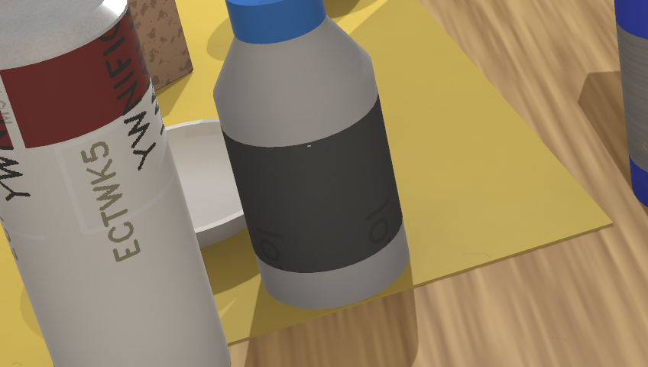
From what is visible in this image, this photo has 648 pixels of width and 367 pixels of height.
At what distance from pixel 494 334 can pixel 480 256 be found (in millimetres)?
43

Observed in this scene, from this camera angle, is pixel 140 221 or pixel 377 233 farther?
pixel 377 233

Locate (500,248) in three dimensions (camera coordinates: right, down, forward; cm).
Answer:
(6.0, 2.2, 47.7)

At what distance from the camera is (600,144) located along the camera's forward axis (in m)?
0.524

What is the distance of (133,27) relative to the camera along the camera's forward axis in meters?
0.383

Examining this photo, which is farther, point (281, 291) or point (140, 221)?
point (281, 291)

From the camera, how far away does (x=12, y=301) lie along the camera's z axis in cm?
50.8

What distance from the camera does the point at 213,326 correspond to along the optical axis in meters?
0.428

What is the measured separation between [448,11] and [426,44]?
1.38 inches

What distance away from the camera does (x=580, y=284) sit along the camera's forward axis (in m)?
0.452

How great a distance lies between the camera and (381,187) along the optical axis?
456 millimetres

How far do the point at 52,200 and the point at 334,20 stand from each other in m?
0.306

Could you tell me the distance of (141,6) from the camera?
0.617 m

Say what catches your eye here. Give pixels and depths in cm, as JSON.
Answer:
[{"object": "bottle", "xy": [309, 155], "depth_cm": 43.6}]

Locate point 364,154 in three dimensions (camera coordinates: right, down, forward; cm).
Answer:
(1.3, -0.9, 44.5)

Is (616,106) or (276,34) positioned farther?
(616,106)

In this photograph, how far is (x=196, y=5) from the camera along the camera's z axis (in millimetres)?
713
